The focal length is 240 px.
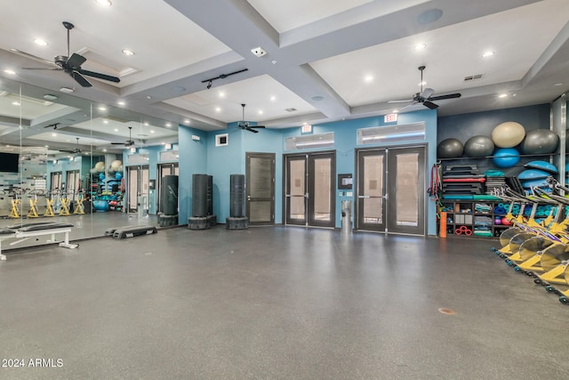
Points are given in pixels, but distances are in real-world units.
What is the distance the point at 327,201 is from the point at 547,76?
5.54m

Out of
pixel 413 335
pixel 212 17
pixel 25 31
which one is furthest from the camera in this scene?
pixel 25 31

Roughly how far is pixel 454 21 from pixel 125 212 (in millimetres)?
12458

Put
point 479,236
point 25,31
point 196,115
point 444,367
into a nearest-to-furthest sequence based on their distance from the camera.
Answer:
point 444,367, point 25,31, point 479,236, point 196,115

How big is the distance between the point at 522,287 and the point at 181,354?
13.2ft

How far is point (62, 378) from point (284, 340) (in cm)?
151

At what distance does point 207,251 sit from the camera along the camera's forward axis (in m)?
4.88

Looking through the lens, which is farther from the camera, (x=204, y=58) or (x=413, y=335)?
(x=204, y=58)

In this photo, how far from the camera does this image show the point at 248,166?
327 inches

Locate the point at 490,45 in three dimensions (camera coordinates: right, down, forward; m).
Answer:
(3.33, -2.33, 3.91)

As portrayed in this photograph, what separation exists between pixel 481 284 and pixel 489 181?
172 inches

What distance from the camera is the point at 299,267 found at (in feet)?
12.7

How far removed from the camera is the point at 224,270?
3.73m

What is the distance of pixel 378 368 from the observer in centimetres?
167

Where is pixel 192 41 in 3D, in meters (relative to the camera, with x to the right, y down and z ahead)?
(-1.48, -2.40, 3.89)

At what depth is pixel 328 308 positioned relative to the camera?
8.30 feet

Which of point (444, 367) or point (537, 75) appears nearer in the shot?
point (444, 367)

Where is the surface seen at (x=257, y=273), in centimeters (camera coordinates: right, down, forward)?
(-40, 124, 357)

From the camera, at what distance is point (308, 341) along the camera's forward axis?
77.7 inches

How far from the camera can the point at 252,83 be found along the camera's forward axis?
5.34m

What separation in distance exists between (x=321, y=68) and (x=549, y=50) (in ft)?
12.0

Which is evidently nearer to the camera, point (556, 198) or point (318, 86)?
point (556, 198)

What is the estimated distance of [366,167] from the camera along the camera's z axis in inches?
293
